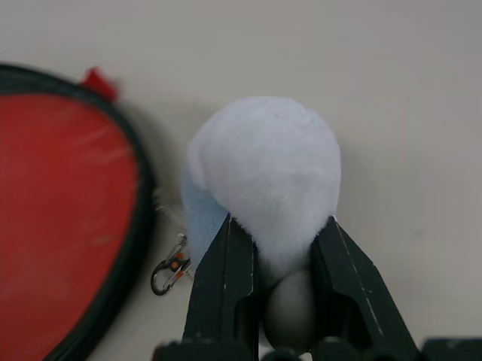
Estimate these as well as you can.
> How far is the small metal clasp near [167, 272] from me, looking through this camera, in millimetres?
158 millimetres
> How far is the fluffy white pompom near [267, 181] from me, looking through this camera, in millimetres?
68 millimetres
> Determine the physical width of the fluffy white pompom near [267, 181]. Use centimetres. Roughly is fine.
4 centimetres
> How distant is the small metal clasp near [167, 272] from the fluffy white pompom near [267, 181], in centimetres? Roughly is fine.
11 centimetres
